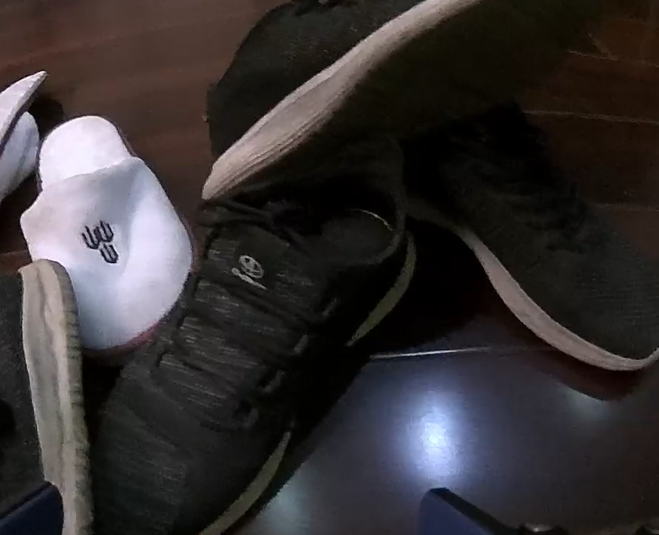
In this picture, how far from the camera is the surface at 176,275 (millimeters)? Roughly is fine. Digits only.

320

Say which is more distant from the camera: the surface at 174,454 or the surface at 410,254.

surface at 410,254

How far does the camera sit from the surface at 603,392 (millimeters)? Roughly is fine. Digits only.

297

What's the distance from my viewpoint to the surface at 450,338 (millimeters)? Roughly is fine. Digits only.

320

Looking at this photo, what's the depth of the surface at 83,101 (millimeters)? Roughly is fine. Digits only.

493

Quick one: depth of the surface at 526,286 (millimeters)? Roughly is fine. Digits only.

307

